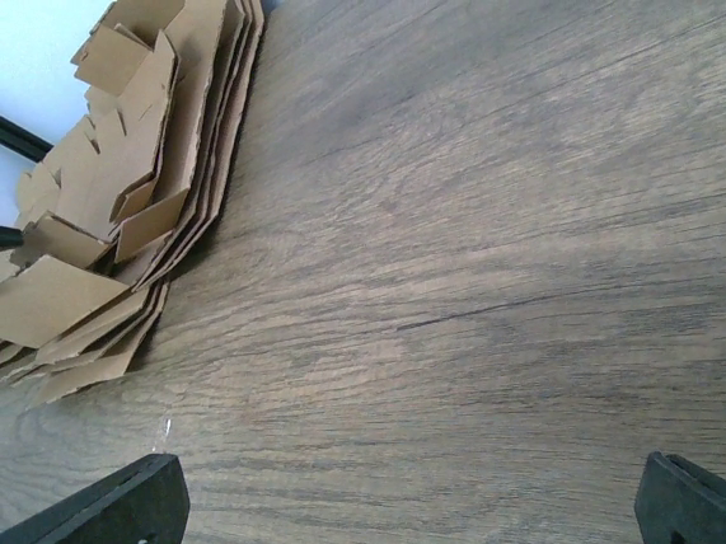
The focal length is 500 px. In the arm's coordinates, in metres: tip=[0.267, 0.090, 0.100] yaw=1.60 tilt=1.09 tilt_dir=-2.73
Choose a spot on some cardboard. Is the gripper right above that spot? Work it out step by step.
Cardboard: at (52, 292)
Spot straight below the gripper: (574, 527)
Offset right in the image ~ -0.361 m
Offset up in the image ~ 0.182 m
Image right, in the arm's axes = (cos(yaw), sin(yaw)) = (cos(1.60), sin(1.60)) = (-0.029, 1.000)
Image up, in the arm's axes = (-sin(yaw), cos(yaw)) = (-1.000, -0.029)
Move = offset right * image right + offset up * image up = -0.361 * (-0.029, 1.000) + 0.182 * (-1.000, -0.029) = (-0.172, -0.366) m
New position = tip + move = (0.267, 0.090) + (-0.172, -0.366) = (0.095, -0.276) m
Distance to move = sqrt((-0.172)**2 + (-0.366)**2) = 0.404 m
Lined up (within 0.02 m)? 0.404 >= 0.02, so no
